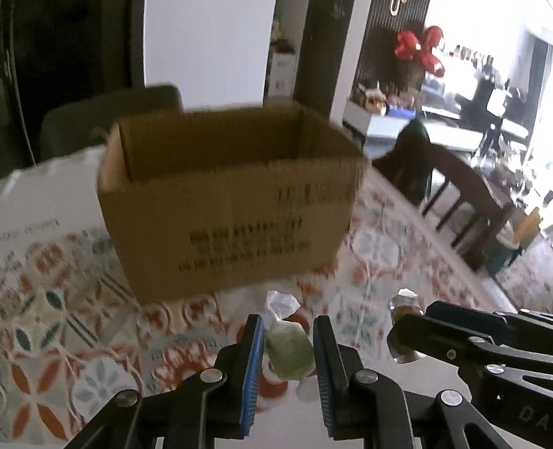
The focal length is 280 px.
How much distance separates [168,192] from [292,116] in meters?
0.21

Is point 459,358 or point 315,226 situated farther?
point 315,226

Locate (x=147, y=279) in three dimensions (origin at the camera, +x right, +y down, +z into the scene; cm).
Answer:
(-12.1, 4.9, 24.1)

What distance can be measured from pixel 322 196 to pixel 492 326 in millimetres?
172

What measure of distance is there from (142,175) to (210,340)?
8.21 inches

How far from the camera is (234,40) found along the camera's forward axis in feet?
3.65

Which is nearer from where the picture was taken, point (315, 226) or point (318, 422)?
point (318, 422)

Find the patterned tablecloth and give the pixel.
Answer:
(39, 307)

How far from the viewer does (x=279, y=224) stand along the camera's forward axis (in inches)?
9.90

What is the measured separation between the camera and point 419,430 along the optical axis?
54 mm

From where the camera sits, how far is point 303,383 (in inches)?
8.86

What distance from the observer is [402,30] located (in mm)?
1958

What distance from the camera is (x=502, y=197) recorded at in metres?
1.40

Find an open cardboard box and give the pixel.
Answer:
(227, 202)

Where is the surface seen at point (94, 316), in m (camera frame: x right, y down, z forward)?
(-0.199, 0.093, 0.248)

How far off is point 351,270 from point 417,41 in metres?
2.66

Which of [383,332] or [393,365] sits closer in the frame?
[393,365]

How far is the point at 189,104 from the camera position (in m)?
1.25

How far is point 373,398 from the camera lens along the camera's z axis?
0.06 meters
